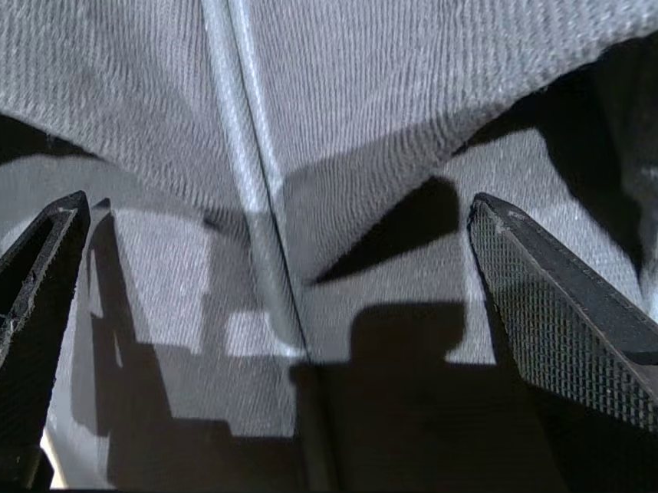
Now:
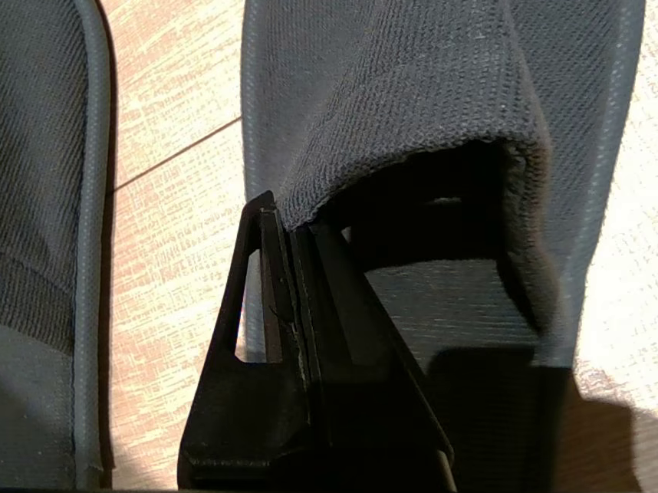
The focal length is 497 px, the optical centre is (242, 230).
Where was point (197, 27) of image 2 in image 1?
out of view
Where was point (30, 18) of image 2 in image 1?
out of view
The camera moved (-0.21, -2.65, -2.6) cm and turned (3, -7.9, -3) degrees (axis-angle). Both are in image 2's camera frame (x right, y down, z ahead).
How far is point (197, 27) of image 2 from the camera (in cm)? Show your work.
In image 1: out of view, so can't triangulate
Estimated depth: about 17.7 cm
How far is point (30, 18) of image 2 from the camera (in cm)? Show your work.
In image 1: out of view, so can't triangulate
Estimated depth: about 18.6 cm
